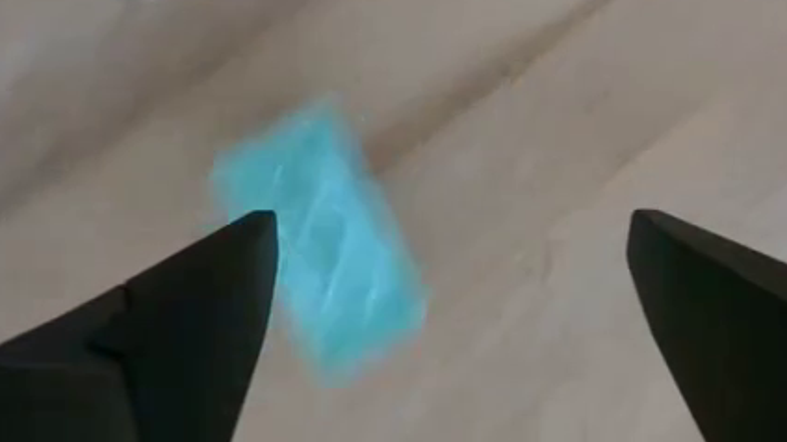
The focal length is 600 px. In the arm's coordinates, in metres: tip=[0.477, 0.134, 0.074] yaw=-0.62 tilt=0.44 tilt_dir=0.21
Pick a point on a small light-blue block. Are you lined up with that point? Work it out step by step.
Small light-blue block: pixel (322, 255)
Where the gripper would land: (372, 195)
Error right in the picture ≈ -0.014 m
Error up in the picture ≈ -0.015 m
Picture right, in the arm's axes = (cos(yaw), sin(yaw)) = (cos(-0.62), sin(-0.62)) = (0.814, -0.581)
Picture up, in the arm's axes = (-sin(yaw), cos(yaw)) = (0.581, 0.814)
Move = error right × picture right + error up × picture up = -0.014 × (0.814, -0.581) + (-0.015) × (0.581, 0.814) = (-0.020, -0.004) m
New position = tip + move = (0.477, 0.134) + (-0.020, -0.004) = (0.457, 0.130) m
Length of the move = √((-0.020)² + (-0.004)²) = 0.02040 m
Lined up (within 0.02 m)? 0.02040 ≥ 0.02, so no
